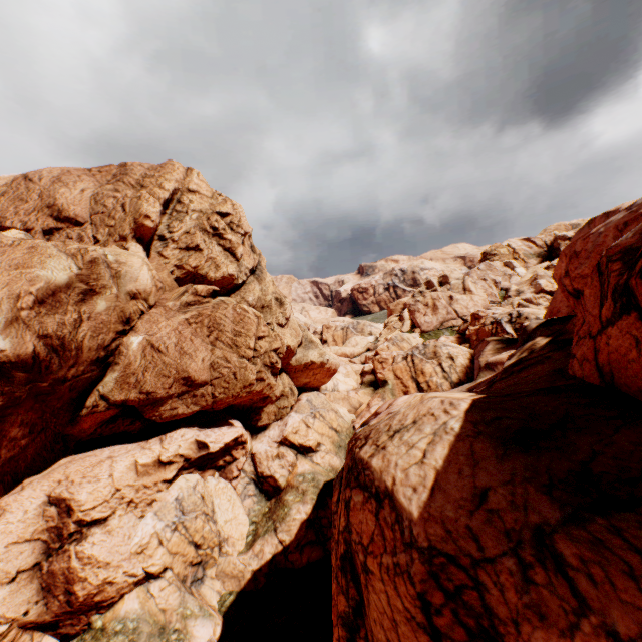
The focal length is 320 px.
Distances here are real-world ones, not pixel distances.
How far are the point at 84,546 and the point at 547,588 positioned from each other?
2129 cm

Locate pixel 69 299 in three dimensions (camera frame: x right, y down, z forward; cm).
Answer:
(-1387, -119, 1772)

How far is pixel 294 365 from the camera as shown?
1316 inches

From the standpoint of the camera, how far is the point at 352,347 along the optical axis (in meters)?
54.2

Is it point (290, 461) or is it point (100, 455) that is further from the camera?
point (290, 461)

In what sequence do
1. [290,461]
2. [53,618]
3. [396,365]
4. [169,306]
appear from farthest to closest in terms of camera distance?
[396,365], [290,461], [169,306], [53,618]

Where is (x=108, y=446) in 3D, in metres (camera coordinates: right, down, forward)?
(-15.22, 9.03, 23.03)

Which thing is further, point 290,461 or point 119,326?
point 290,461

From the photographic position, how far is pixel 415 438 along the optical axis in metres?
10.7

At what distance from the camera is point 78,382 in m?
18.9

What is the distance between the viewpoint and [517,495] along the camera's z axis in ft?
24.7

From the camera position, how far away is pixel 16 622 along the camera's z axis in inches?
608

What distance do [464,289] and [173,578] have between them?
172ft

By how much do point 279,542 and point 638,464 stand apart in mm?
23433

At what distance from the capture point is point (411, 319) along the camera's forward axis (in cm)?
5469

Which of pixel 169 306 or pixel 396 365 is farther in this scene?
pixel 396 365

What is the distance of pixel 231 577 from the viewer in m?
21.9

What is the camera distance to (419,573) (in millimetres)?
8047

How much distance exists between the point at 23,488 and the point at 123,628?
952 centimetres

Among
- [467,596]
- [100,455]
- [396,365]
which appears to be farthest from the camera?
[396,365]

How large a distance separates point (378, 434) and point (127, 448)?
1913 cm

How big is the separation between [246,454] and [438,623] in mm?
23489

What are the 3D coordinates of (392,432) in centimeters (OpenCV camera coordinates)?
(266, 414, 1189)
